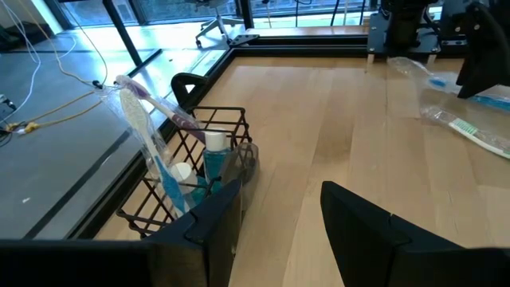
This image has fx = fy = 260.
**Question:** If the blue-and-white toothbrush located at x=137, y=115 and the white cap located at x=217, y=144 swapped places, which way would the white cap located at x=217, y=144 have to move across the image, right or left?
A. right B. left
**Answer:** B

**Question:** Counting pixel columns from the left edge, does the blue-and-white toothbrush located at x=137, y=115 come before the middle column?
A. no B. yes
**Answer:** B

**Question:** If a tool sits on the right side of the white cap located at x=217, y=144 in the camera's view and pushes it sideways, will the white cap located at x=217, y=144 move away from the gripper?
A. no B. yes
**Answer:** B

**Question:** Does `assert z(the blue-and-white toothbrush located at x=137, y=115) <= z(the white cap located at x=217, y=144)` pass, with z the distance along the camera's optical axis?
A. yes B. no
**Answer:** A

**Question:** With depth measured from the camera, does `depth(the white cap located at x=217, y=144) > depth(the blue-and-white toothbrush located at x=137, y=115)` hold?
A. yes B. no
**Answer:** A

